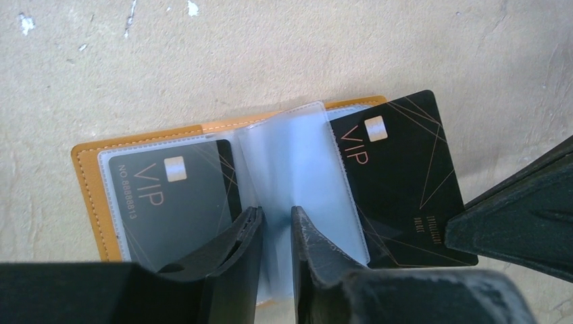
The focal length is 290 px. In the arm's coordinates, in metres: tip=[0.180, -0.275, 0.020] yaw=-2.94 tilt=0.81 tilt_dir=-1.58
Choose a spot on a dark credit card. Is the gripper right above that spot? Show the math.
Dark credit card: at (390, 136)
Spot straight below the gripper: (275, 213)
Gap right in the image ~ 0.051 m
Gap up in the image ~ 0.039 m
Image right, in the arm's axes = (cos(yaw), sin(yaw)) = (cos(-2.94), sin(-2.94)) = (-0.980, -0.200)
Image up, in the arm's axes = (-sin(yaw), cos(yaw)) = (0.200, -0.980)
Move = gap right * image right + gap up * image up = 0.051 * (-0.980, -0.200) + 0.039 * (0.200, -0.980) = (-0.042, -0.048) m
New position = tip + move = (0.180, -0.275) + (-0.042, -0.048) = (0.138, -0.323) m
Distance to move = sqrt((-0.042)**2 + (-0.048)**2) = 0.064 m
Lined up (within 0.02 m)? 0.064 >= 0.02, so no
